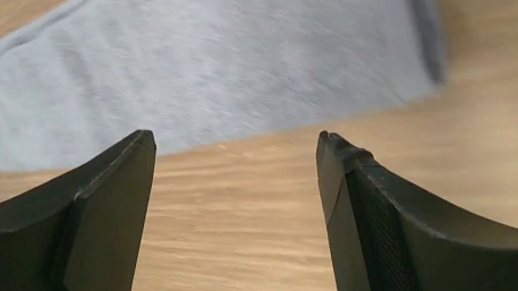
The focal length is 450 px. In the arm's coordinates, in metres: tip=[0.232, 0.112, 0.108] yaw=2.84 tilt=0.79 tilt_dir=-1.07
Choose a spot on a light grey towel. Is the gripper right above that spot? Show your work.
Light grey towel: pixel (269, 18)
Spot straight below the gripper: (349, 69)
Error right in the image ≈ -0.047 m
Error up in the image ≈ 0.020 m
Image right, in the arm's axes = (cos(yaw), sin(yaw)) = (cos(2.84), sin(2.84)) = (-0.955, 0.297)
Image up, in the arm's axes = (-sin(yaw), cos(yaw)) = (-0.297, -0.955)
Move = error right * image right + error up * image up = -0.047 * (-0.955, 0.297) + 0.020 * (-0.297, -0.955) = (0.039, -0.033) m
New position = tip + move = (0.232, 0.112) + (0.039, -0.033) = (0.271, 0.079) m
Length of the move = sqrt(0.039^2 + (-0.033)^2) = 0.051 m
Lined up (within 0.02 m)? 0.051 >= 0.02, so no
